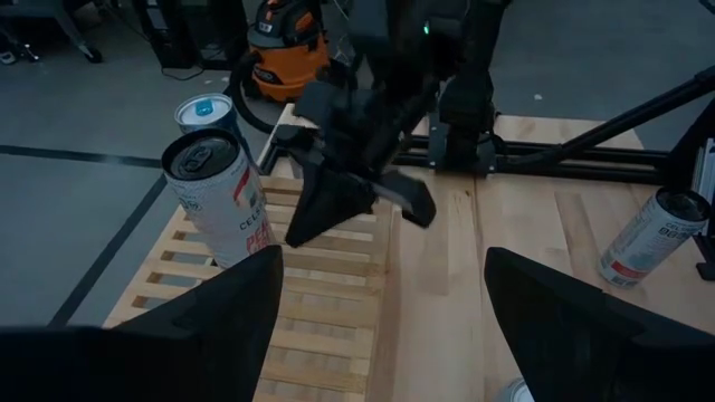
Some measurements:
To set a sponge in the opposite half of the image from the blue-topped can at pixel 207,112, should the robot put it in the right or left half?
right
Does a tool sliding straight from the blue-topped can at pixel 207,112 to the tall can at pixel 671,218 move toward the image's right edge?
yes
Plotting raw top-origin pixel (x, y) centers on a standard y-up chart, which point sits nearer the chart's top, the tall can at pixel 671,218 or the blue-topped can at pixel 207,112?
the tall can
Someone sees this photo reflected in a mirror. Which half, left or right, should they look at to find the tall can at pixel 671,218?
left
